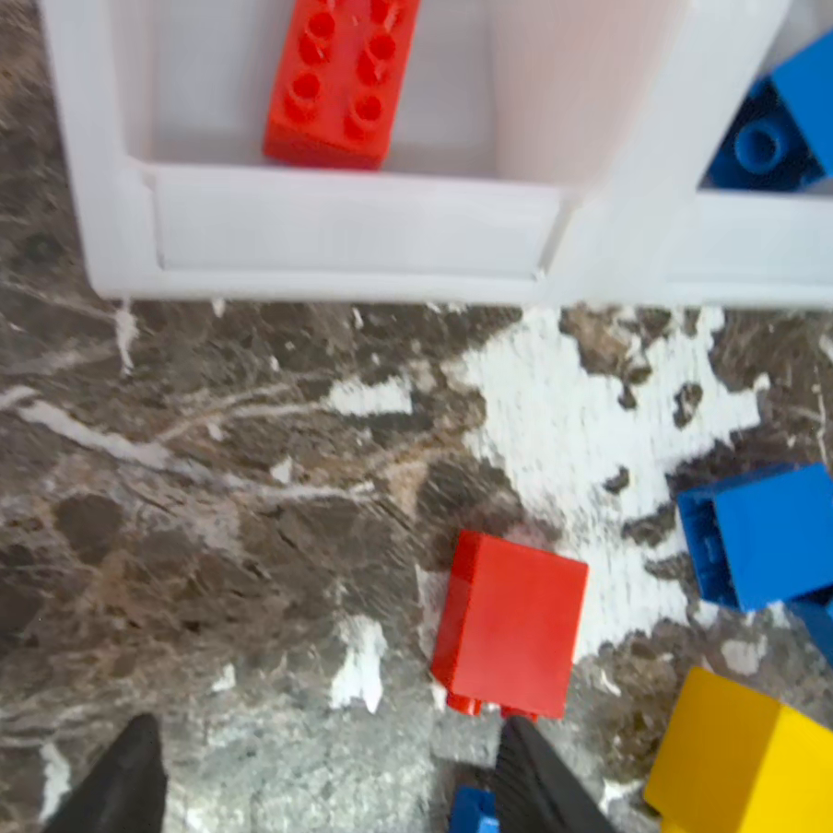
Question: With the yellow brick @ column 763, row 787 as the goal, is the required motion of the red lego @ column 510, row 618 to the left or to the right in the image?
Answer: Right

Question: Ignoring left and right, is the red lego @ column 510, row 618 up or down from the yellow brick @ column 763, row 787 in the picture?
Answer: Up

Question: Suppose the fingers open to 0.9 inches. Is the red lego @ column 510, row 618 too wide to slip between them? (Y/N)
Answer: Y

